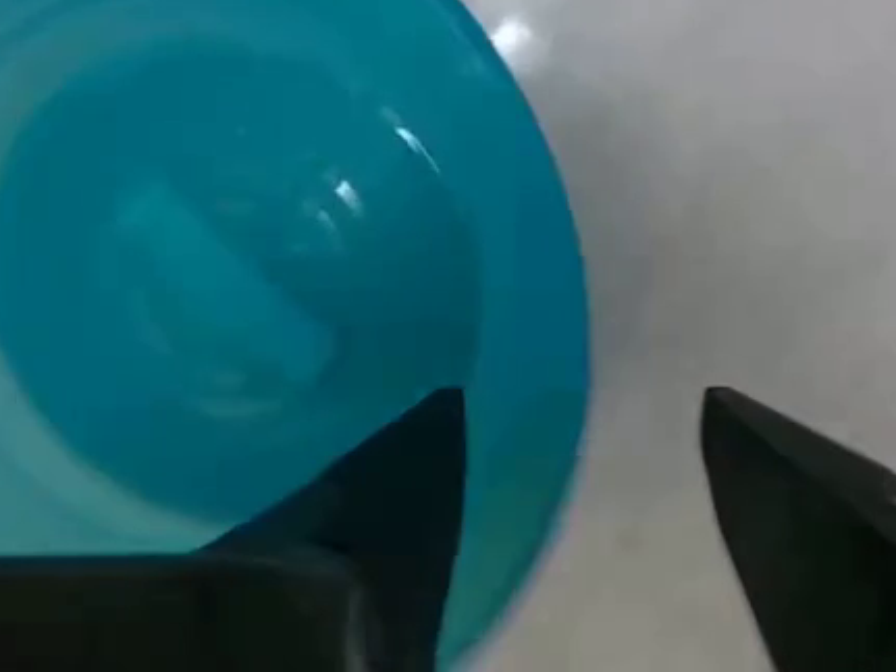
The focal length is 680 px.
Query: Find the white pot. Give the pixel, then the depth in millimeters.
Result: This image doesn't seem to have a white pot in it.
